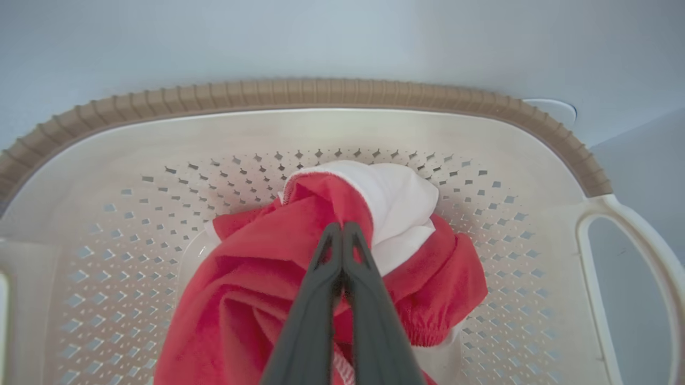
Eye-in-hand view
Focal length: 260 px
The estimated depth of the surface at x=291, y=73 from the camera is 5.6 inches.
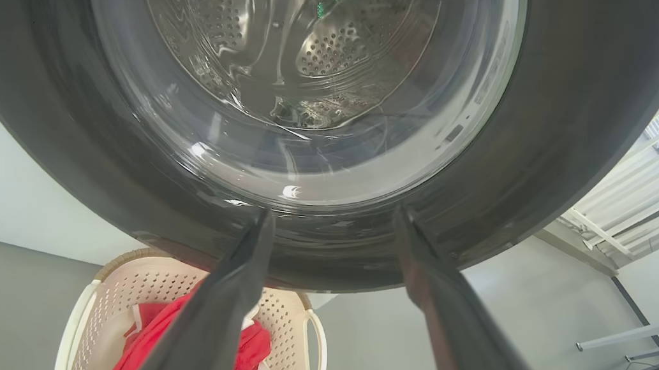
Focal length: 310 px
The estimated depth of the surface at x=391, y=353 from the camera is 28.7 inches.
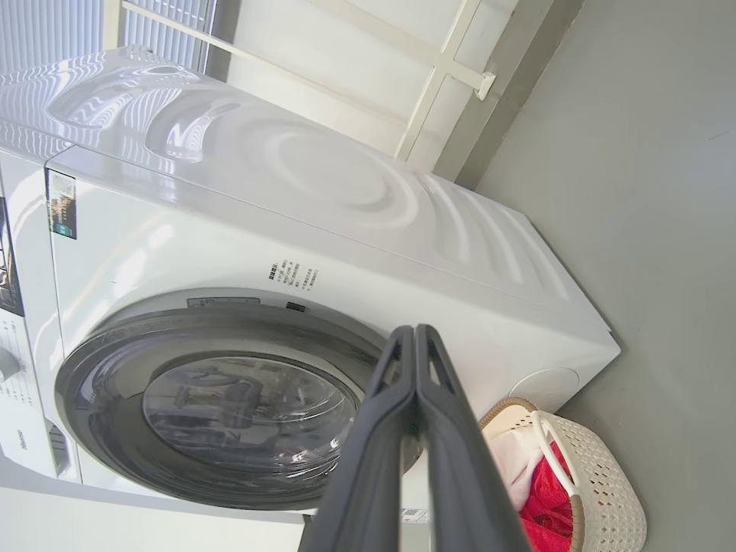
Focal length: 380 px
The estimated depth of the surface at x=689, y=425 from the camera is 16.4 inches.
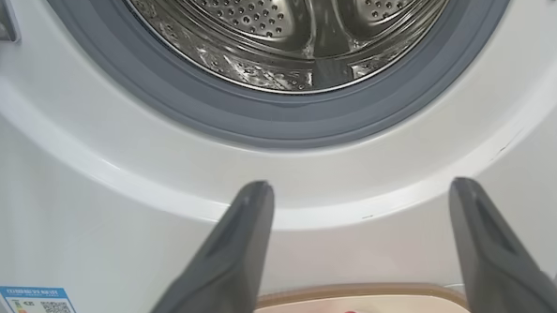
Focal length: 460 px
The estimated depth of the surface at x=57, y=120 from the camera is 16.1 inches.
